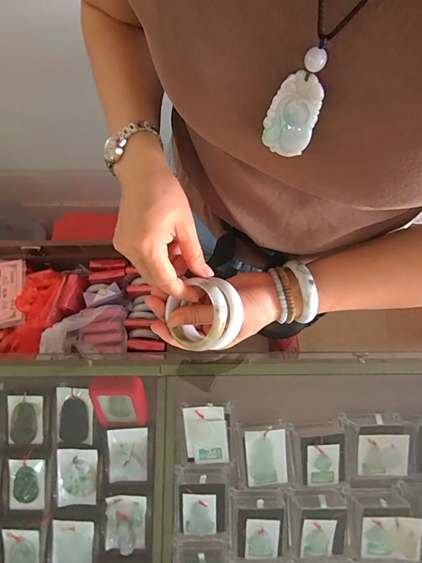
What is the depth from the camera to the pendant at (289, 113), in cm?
20.4
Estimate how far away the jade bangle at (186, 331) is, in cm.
32.6
